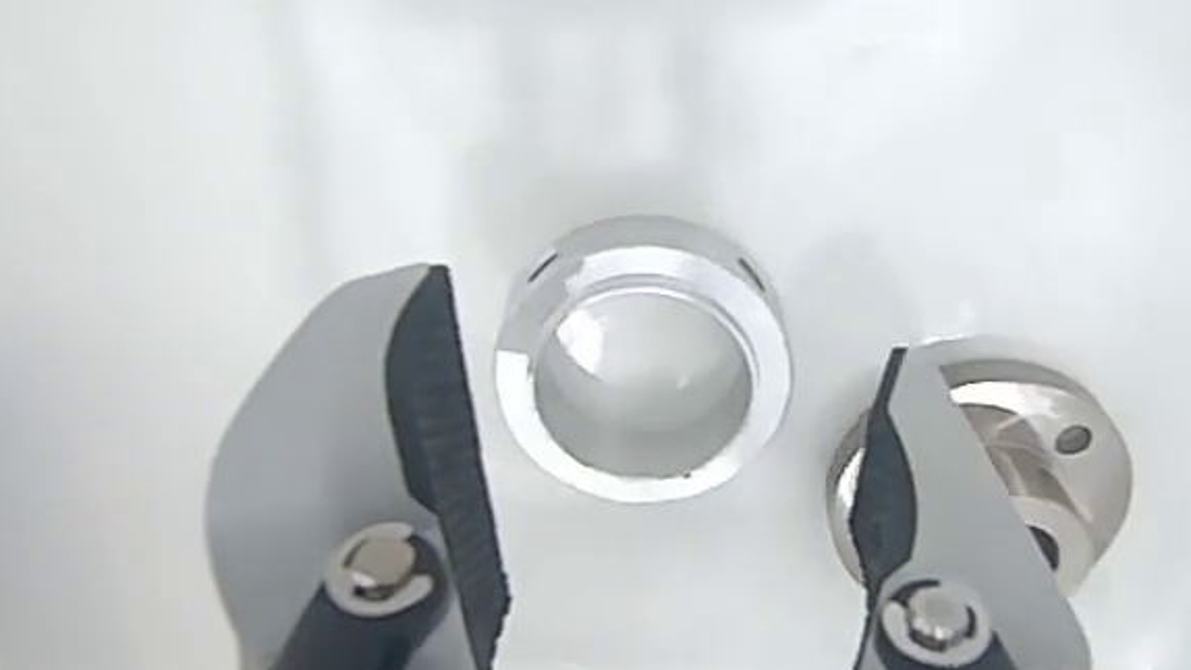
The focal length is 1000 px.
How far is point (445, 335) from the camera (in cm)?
12.1
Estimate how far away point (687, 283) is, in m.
0.161
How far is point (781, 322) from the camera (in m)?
0.171
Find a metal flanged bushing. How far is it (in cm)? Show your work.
Position in the image: (642, 345)
Opposite edges: (496, 358), (789, 358)
Apparent span = 789 - 496 = 293 px
Actual span ≈ 4.9 cm
Depth = focal length * actual span / apparent span = 1000 * 4.9 / 293 = 16.7 cm
